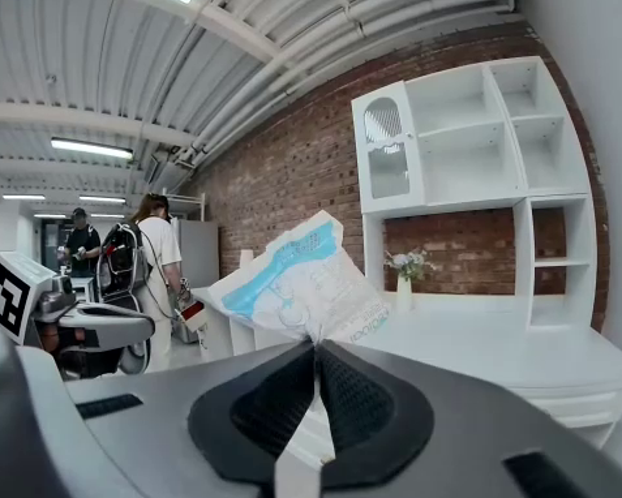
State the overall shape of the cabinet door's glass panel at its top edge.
arched
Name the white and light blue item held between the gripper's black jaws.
a plastic packet
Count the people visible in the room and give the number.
two
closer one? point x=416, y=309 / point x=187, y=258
Point x=416, y=309
